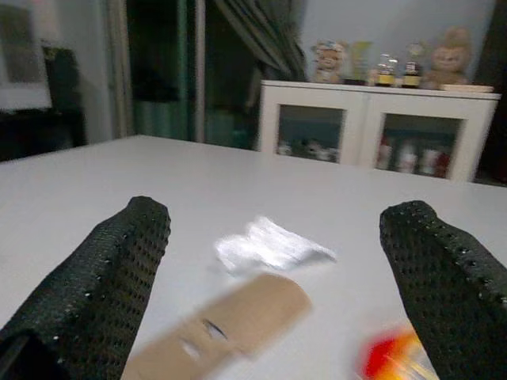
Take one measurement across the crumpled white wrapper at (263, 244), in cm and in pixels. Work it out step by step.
Physical size ~ 11.4 cm
Edges: (214, 249), (310, 240)
Apparent size = sqrt((310 - 214)**2 + (249 - 240)**2) = 96 px
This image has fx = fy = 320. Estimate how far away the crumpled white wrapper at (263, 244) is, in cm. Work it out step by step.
Depth = focal length * physical size / apparent size = 320 * 11.4 / 96 = 38.0 cm
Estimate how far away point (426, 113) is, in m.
0.951
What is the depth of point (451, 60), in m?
1.100
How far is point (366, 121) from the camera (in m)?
1.013
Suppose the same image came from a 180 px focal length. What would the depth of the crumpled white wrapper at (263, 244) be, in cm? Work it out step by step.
Depth = focal length * physical size / apparent size = 180 * 11.4 / 96 = 21.4 cm
